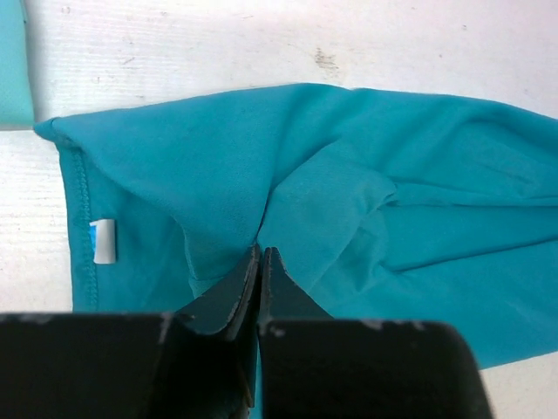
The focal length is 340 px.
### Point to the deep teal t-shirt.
(366,166)

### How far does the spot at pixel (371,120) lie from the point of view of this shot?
Relative to the camera, the spot at pixel (371,120) sits at a depth of 250 mm.

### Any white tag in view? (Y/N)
Y

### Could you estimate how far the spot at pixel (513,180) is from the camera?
The camera sees the spot at pixel (513,180) at a depth of 288 mm.

